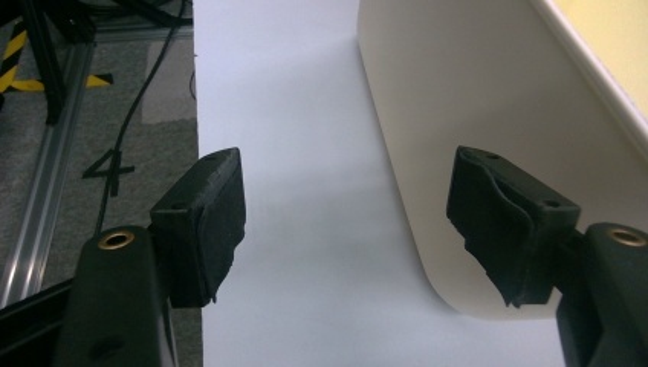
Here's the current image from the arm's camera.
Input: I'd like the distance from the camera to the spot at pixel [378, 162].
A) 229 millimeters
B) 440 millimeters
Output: A)
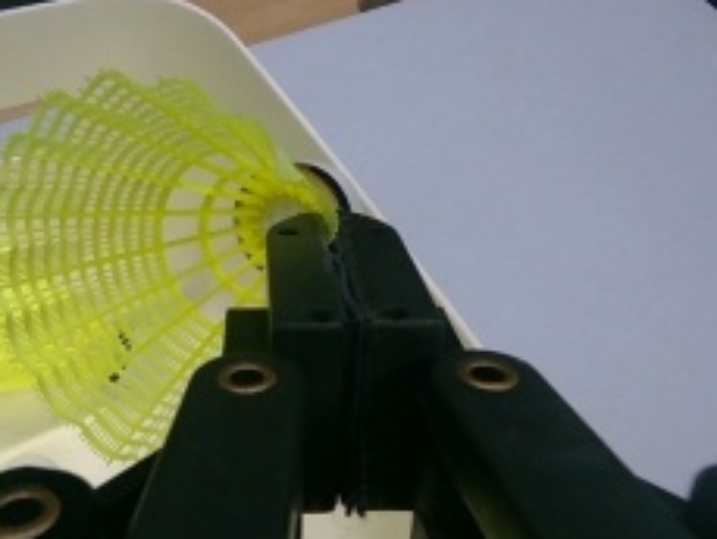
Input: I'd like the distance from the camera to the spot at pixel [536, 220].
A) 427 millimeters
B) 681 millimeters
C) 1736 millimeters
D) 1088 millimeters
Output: A)
